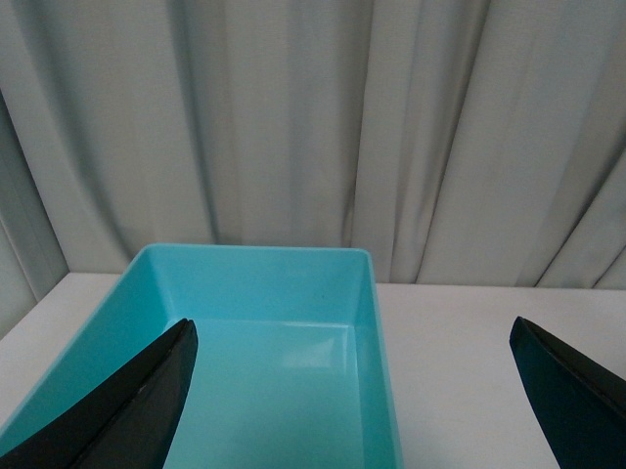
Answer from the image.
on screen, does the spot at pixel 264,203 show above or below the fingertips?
In the image, the spot at pixel 264,203 is above the fingertips.
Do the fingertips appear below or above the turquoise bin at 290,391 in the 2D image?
In the 2D image, the fingertips are above the turquoise bin at 290,391.
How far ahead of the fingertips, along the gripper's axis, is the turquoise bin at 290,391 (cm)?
Roughly 17.8cm ahead of the tips.
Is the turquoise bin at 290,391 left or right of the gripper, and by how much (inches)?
For the turquoise bin at 290,391: 1.2in to the left.
